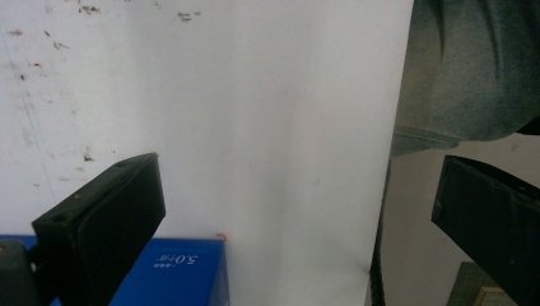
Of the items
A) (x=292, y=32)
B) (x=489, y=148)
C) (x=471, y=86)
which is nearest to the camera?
(x=292, y=32)

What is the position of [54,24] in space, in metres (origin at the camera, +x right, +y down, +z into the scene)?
(-0.157, -0.093, 0.199)

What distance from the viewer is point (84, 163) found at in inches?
9.28

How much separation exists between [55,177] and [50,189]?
0.014 m

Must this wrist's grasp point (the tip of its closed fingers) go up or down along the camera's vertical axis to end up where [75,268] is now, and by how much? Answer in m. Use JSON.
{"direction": "down", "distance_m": 0.017}

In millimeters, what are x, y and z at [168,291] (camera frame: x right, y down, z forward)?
(-76, 103, 206)

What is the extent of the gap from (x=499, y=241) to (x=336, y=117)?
158mm

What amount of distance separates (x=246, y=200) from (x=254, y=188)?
0.014m

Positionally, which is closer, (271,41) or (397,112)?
(271,41)

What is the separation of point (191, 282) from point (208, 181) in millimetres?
80

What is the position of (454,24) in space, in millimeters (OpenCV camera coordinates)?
(196, -137, 292)

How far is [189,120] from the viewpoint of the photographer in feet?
0.727

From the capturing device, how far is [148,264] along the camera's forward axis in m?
0.231

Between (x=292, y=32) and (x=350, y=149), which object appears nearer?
(x=292, y=32)

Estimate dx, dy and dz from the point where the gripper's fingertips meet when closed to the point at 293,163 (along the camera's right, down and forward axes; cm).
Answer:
(1.0, 0.1, 11.9)

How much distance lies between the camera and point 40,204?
250 millimetres

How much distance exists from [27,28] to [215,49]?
0.451ft

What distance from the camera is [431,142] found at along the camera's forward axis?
0.327m

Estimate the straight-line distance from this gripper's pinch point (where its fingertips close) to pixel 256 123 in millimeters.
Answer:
114

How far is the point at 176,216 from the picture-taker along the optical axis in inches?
9.90

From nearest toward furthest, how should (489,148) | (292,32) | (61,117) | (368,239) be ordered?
(292,32)
(61,117)
(368,239)
(489,148)

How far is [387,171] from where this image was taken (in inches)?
9.40

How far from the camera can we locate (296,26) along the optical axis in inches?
7.77

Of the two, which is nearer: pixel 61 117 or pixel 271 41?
pixel 271 41

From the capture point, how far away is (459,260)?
3.386 ft

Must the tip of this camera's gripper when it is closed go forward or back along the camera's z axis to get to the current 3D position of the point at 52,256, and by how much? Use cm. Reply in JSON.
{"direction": "back", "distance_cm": 5.7}

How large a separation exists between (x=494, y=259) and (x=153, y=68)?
8.69 inches
